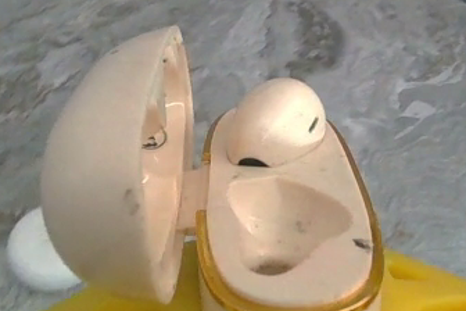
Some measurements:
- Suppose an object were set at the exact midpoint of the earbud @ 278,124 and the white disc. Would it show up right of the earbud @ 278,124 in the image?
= no
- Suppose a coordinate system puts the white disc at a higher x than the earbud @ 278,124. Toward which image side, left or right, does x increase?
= left
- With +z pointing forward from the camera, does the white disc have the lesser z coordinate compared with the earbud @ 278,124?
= no
